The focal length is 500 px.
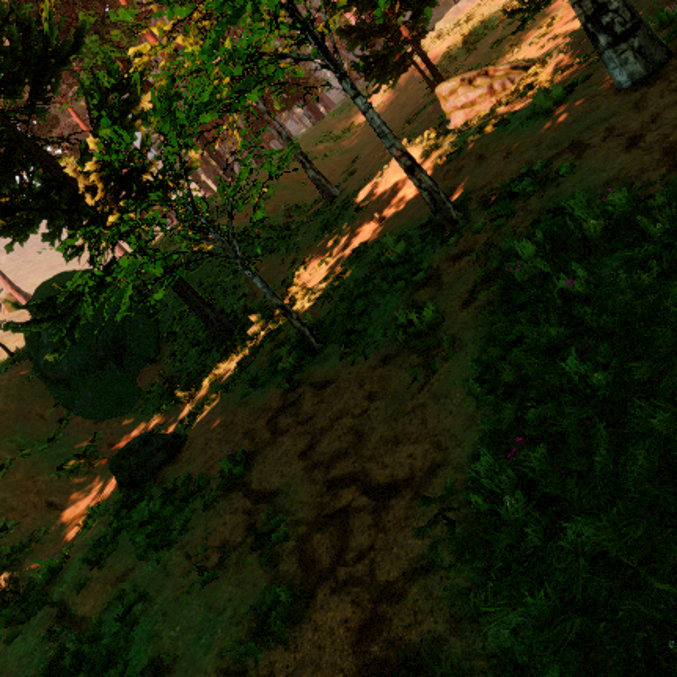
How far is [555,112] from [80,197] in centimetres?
1158

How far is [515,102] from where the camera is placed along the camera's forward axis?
12.4 m

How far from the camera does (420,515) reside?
15.5 ft

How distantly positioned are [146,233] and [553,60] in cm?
1206

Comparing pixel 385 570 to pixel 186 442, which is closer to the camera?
pixel 385 570

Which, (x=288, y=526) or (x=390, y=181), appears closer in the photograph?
(x=288, y=526)

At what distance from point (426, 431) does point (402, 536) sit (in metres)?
1.30

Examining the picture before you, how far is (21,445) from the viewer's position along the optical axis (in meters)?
14.3

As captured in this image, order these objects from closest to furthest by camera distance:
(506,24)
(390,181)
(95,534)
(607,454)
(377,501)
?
1. (607,454)
2. (377,501)
3. (95,534)
4. (390,181)
5. (506,24)

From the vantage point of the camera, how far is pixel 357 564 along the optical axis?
483 cm

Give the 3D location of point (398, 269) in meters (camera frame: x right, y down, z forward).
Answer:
(1.06, -1.29, 9.29)

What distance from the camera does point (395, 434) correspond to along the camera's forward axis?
6.05 metres

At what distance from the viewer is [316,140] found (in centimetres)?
3108

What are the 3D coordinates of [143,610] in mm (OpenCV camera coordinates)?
(-2390, 3286, 6164)

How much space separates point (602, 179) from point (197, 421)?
886cm

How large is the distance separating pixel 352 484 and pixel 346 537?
0.73 m

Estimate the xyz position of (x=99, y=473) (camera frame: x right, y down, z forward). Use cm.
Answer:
(-664, 371, 1368)

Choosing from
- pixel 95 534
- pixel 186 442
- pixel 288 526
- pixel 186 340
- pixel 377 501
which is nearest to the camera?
pixel 377 501

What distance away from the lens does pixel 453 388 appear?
18.9 ft

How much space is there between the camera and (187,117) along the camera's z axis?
621 cm

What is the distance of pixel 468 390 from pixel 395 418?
1154 mm

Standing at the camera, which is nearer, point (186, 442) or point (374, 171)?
point (186, 442)

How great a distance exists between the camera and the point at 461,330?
6.53 m
